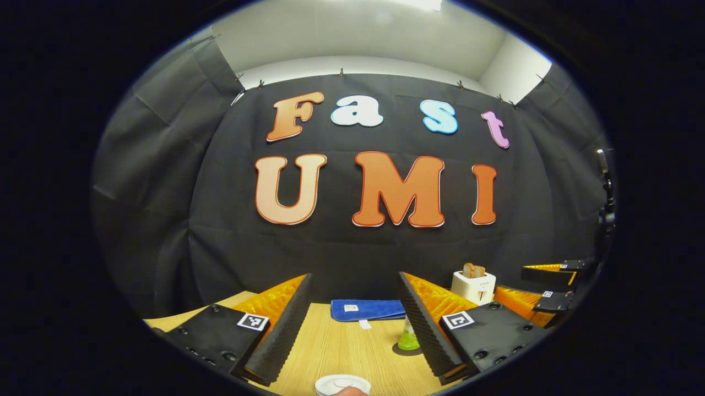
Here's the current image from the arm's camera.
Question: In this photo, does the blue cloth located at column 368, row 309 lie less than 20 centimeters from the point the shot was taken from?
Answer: no

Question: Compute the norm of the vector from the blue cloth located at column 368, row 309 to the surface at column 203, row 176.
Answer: 93.3 centimeters

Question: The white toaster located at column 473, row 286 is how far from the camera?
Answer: 38.5 centimeters

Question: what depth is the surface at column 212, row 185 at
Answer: 59.6 centimeters

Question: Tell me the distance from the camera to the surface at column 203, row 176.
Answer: 57.9 centimeters

